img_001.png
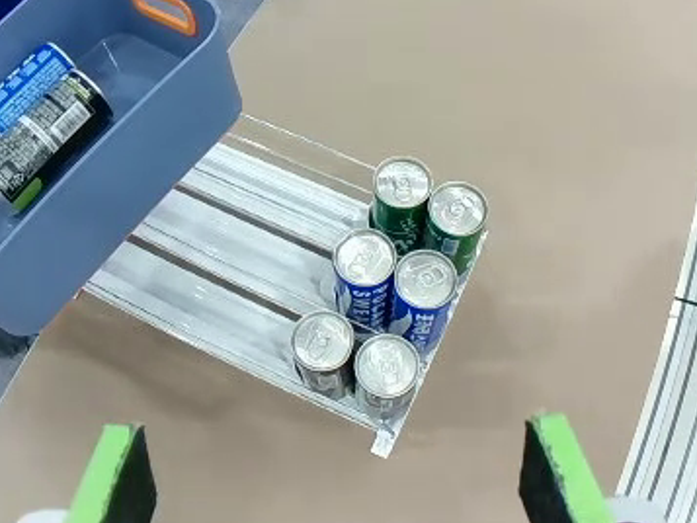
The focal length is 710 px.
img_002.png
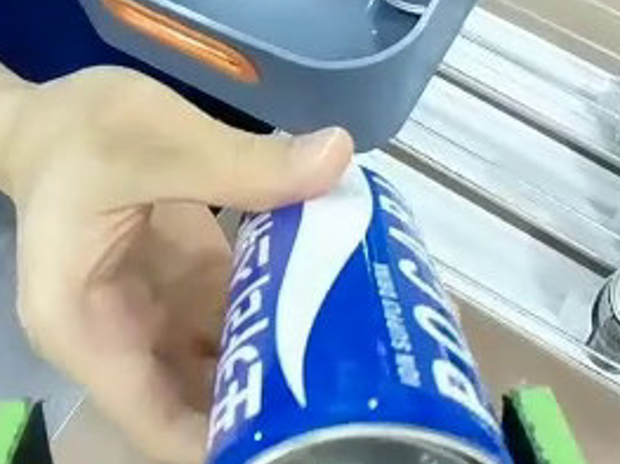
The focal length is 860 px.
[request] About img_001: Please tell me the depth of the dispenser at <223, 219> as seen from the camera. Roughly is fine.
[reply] Somewhere near 739 mm.
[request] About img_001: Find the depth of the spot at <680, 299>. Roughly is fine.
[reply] Roughly 844 mm.
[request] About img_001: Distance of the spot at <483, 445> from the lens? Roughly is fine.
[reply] The spot at <483, 445> sits about 649 mm away.
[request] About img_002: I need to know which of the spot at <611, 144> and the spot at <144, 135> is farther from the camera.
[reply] The spot at <611, 144> is more distant.
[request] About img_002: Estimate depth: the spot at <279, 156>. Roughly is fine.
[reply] Around 205 mm.
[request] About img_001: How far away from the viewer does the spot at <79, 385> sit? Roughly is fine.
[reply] Somewhere near 674 mm.
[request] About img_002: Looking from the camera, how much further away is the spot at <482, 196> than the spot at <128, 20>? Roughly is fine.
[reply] Close to 250 mm.
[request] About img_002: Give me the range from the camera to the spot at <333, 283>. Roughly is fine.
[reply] About 166 mm from the camera.
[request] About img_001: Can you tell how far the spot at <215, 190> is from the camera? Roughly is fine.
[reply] The depth is 754 mm.
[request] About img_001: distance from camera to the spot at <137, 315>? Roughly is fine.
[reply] Depth: 698 mm.
